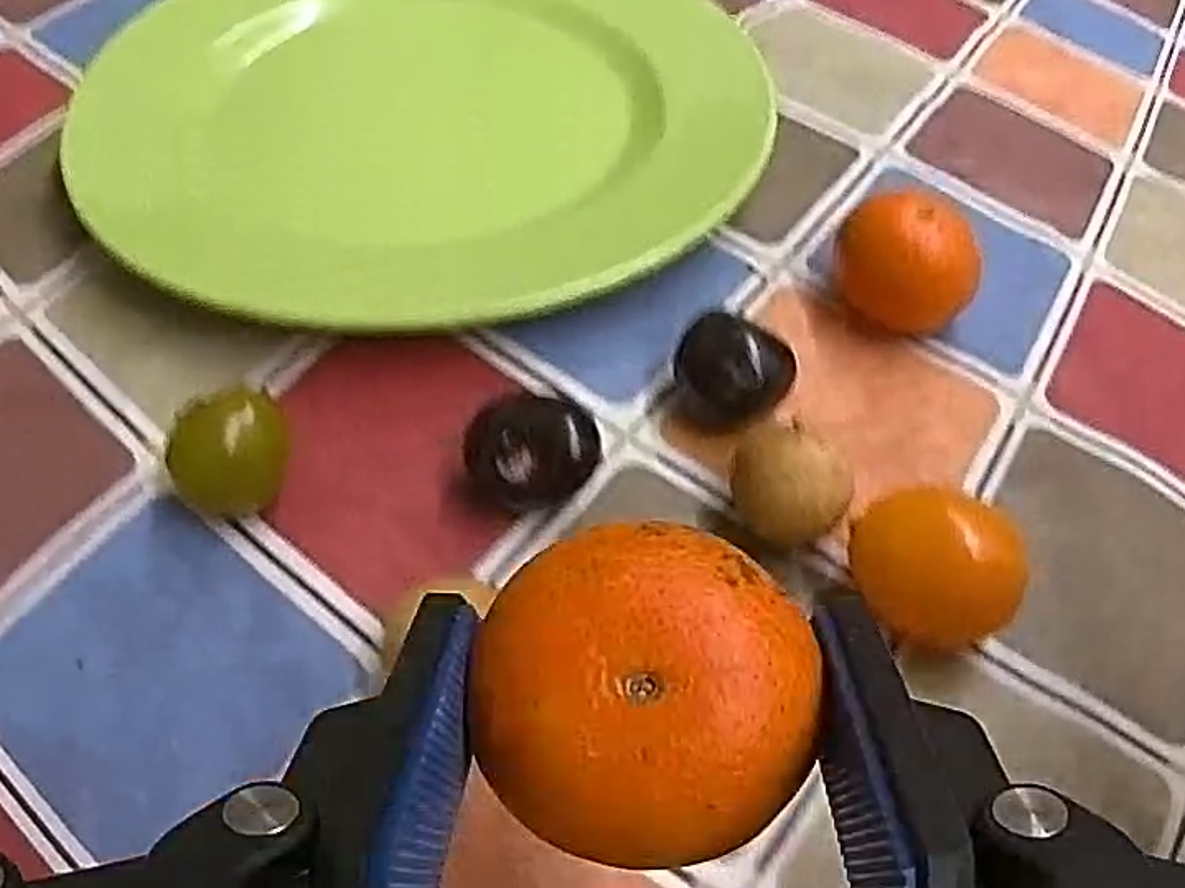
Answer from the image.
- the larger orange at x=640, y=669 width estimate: 38 mm.
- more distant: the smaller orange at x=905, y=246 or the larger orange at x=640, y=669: The smaller orange.
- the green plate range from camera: 301 mm.
